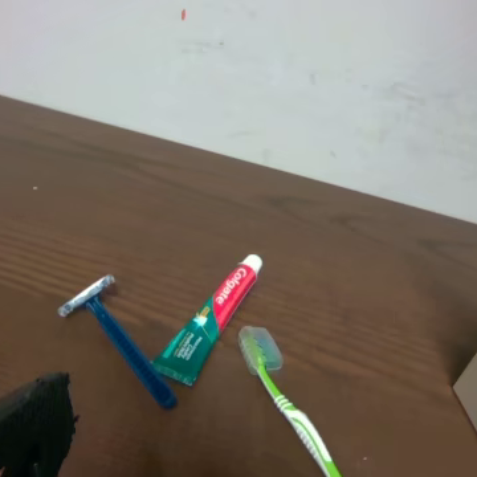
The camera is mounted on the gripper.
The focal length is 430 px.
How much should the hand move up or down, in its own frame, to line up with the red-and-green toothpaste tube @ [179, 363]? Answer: Down 13.1 centimetres
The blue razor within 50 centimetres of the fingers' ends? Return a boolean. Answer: True
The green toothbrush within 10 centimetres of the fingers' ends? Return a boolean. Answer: False
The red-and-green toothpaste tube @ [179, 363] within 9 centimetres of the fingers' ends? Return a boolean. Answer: False
